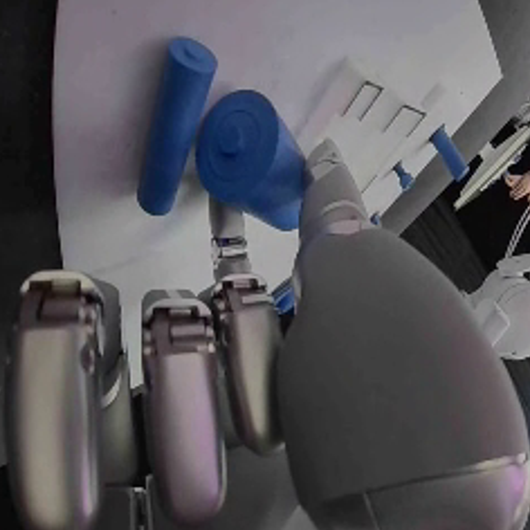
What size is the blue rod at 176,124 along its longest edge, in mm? 49
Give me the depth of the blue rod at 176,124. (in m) 0.075
